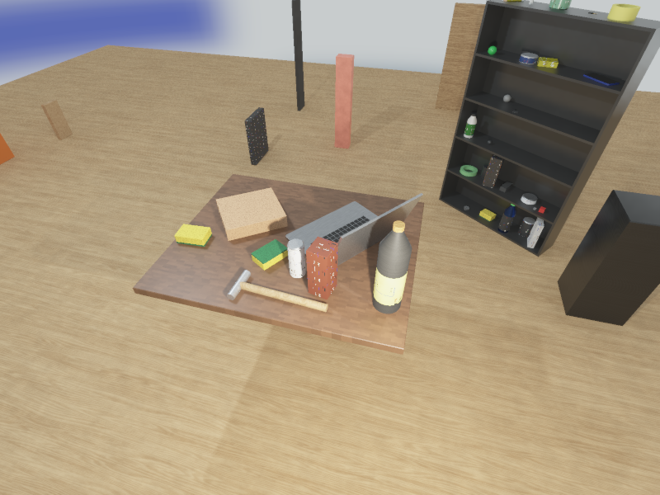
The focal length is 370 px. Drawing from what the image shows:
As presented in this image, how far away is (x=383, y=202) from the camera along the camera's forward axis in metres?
1.57

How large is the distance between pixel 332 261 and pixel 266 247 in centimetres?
30.4

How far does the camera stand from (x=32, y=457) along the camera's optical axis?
56.99 inches

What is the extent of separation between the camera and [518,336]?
6.137 feet

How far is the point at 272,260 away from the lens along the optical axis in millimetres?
1272

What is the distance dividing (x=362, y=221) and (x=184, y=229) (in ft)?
2.18

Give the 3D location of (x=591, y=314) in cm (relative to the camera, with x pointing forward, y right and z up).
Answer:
(191.7, 134.1, -34.4)

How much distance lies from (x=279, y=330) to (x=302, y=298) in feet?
2.65

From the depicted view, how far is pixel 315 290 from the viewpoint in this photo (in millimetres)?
1170

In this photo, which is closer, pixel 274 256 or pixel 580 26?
pixel 274 256

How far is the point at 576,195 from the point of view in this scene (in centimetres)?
208.2

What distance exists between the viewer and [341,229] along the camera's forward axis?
1411mm

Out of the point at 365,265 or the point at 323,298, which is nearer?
the point at 323,298

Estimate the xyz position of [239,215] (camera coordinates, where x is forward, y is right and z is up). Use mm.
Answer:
(1411, -340, 120)

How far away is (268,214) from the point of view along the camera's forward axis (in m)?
1.42

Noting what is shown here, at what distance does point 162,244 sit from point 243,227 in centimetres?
124.8

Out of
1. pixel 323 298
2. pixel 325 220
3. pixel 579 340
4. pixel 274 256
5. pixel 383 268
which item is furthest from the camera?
pixel 579 340

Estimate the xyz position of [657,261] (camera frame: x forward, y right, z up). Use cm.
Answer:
(163.4, 142.7, -6.3)

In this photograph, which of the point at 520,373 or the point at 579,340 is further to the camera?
the point at 579,340

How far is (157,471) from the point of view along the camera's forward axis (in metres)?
1.41

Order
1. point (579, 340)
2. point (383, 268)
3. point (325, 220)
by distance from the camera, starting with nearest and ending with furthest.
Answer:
1. point (383, 268)
2. point (325, 220)
3. point (579, 340)

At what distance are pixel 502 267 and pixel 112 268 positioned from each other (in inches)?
91.00

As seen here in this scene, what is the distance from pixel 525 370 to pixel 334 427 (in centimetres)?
92.3
